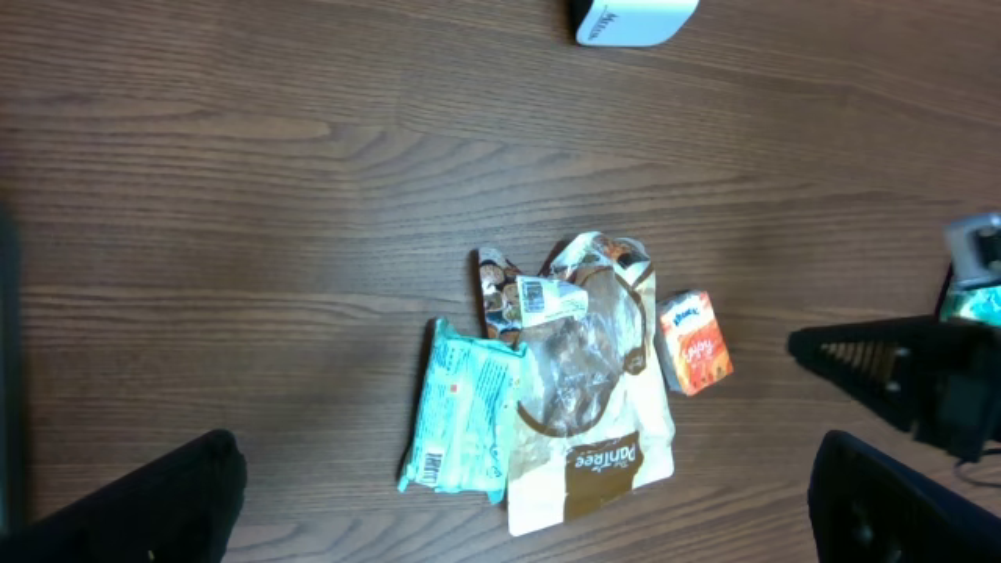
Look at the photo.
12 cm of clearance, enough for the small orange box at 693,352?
yes
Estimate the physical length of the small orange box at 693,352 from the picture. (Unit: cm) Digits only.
8
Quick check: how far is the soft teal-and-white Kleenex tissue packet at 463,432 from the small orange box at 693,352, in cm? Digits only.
20
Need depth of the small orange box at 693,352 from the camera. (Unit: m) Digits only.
0.41
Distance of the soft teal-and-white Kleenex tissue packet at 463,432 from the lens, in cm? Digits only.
36
